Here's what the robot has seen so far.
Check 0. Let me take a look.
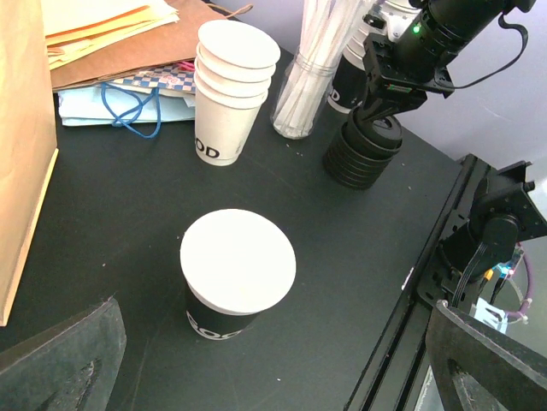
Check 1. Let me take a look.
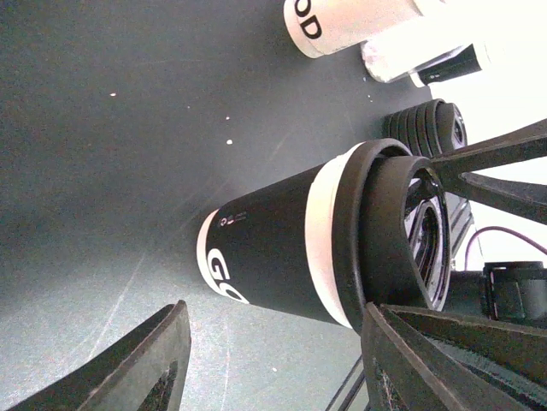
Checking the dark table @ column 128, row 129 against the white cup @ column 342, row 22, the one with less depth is the dark table.
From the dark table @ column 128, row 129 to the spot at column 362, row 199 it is 0.13 meters.
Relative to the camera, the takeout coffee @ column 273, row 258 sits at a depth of 0.15 meters.
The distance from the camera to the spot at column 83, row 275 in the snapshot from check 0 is 0.32 meters.
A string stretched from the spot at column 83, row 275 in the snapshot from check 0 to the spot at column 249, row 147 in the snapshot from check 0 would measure 0.28 meters.
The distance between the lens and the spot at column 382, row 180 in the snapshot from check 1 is 0.12 meters.
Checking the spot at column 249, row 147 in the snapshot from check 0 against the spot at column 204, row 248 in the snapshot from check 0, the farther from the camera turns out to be the spot at column 249, row 147 in the snapshot from check 0.
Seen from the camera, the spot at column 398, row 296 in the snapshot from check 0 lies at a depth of 0.41 meters.
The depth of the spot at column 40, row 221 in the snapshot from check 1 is 0.15 meters.
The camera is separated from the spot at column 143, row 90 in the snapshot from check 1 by 0.19 meters.
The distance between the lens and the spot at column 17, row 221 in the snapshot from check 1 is 0.14 meters.
